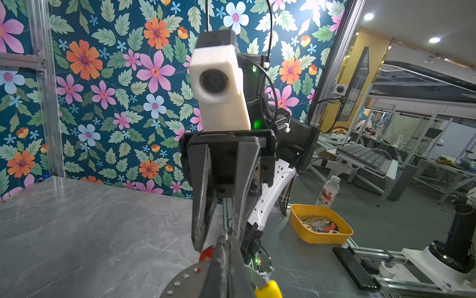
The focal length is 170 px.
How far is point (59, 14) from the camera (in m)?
0.557
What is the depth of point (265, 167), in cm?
19.5
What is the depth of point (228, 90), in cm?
13.5
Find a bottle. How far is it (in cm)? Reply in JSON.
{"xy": [329, 190], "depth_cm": 83.8}
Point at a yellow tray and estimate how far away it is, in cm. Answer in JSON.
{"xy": [311, 237], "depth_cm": 64.7}
